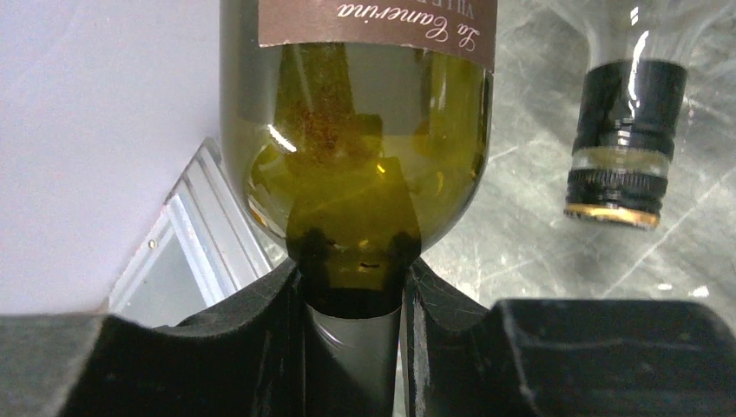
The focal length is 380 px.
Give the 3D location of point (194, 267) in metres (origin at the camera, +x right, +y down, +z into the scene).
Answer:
(-0.180, 0.060, 0.375)

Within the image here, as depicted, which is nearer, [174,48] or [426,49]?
[426,49]

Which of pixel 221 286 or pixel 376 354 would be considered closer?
pixel 376 354

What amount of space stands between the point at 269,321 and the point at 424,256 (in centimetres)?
17.6

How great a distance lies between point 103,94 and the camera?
29.1 cm

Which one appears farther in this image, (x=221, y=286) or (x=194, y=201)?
(x=194, y=201)

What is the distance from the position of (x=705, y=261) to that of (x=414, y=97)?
0.569 ft

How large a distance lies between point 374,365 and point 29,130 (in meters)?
0.327

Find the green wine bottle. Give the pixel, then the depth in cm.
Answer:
[356,130], 8.6 cm

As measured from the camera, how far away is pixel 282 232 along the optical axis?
102 millimetres

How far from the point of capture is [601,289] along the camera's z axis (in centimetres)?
19.2

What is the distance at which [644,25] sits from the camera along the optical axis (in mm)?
117

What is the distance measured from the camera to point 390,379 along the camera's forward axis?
11.9 cm

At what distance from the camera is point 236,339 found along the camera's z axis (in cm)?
6.2

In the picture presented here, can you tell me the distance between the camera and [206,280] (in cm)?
36.4

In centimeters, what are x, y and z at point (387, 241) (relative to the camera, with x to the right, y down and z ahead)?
(0.3, 0.9, 10.0)

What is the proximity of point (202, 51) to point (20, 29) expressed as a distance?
0.361 ft

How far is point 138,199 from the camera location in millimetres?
390
